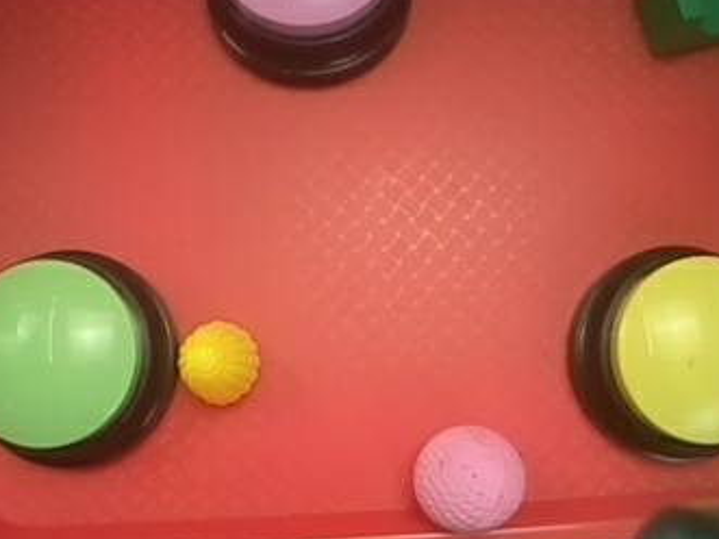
If a laser pointer held at the pink ball put its dot on the corn toy, in which direction across the image was it shining, left or right?
left

If the pink ball and the corn toy traded places in a tray, with the corn toy moving to where the pink ball is, which way in the image would the corn toy move, right or left?
right

